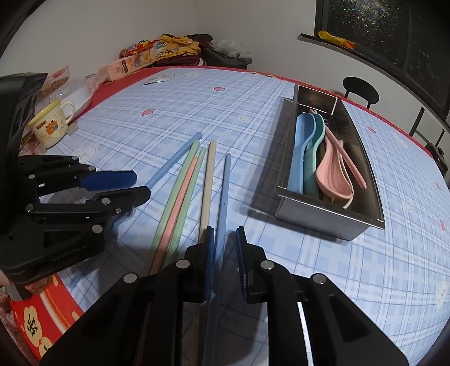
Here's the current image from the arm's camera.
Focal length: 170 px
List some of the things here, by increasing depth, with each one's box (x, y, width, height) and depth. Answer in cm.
1. metal tray: [275, 84, 110, 156]; 11.3 cm
2. pink chopstick: [150, 156, 48, 119]; 11.8 cm
3. pink chopstick: [325, 125, 42, 64]; 11.8 cm
4. green chopstick: [163, 148, 43, 119]; 13.0 cm
5. teal spoon: [303, 113, 22, 86]; 14.2 cm
6. pink spoon: [315, 135, 38, 65]; 14.4 cm
7. beige chopstick: [191, 141, 26, 225]; 14.5 cm
8. blue spoon: [287, 113, 29, 81]; 20.9 cm
9. black chair: [186, 34, 66, 36]; 79.2 cm

